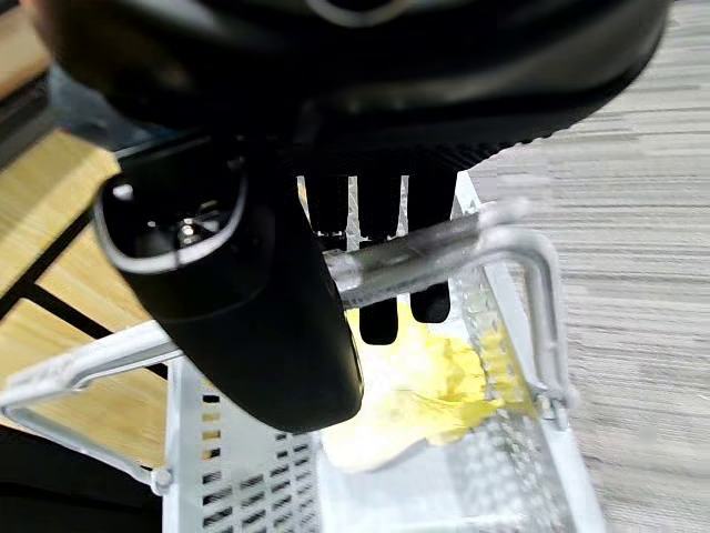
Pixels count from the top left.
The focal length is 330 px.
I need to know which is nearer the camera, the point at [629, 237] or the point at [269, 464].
The point at [269, 464]
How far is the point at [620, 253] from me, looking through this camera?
Roughly 69.7 cm
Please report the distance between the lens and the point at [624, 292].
Roughly 64.2 cm
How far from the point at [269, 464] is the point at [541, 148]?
Roughly 105.4 cm
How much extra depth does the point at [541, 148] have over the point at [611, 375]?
Roughly 40.2 cm
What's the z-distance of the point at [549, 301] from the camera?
Roughly 11.4 cm
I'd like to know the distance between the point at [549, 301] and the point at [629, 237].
Roughly 80.4 cm
